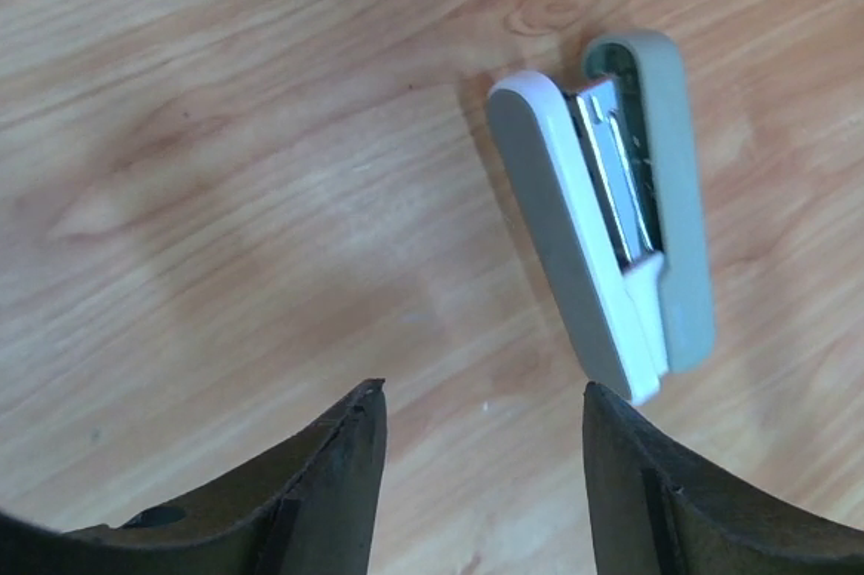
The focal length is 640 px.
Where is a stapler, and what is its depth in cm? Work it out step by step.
Location: (596, 141)
Edge pixels: (537, 252), (699, 190)
Apparent size = √((699 − 537)² + (252 − 190)²) = 173 px
Real size ≈ 5.0 cm
Depth = focal length × real size / apparent size = 640 × 5.0 / 173 = 18.5 cm
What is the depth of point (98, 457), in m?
0.157
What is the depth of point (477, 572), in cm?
21.9
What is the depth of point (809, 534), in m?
0.069
